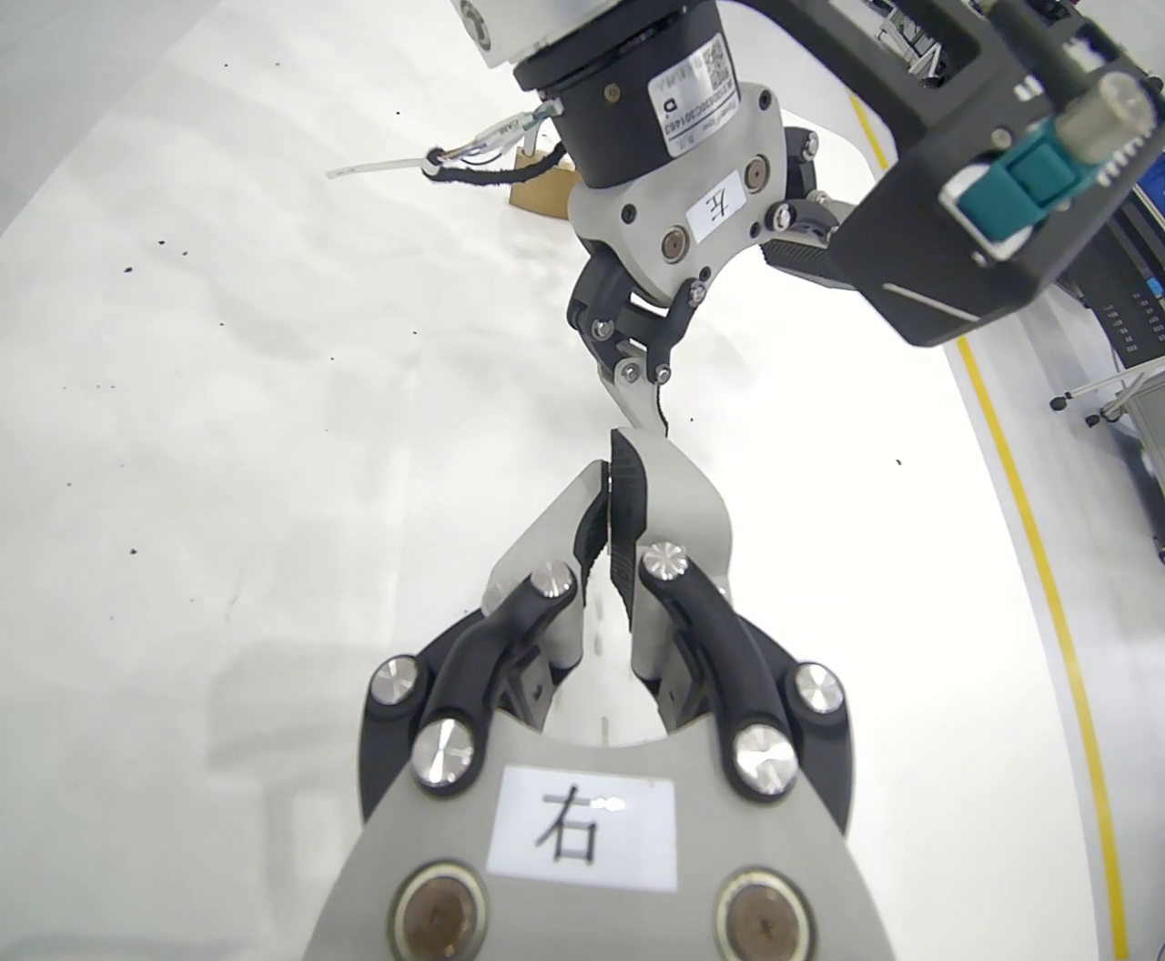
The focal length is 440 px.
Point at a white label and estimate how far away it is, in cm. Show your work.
Pixel: (560, 825)
Edges: (495, 820), (675, 838)
Size in the image = √((675 - 495)² + (838 - 820)²) = 181 px
Actual size ≈ 2.2 cm
Depth = focal length × actual size / size in the image = 440 × 2.2 / 181 = 5.3 cm
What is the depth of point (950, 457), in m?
0.30
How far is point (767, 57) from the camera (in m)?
2.52
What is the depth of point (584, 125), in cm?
12.4
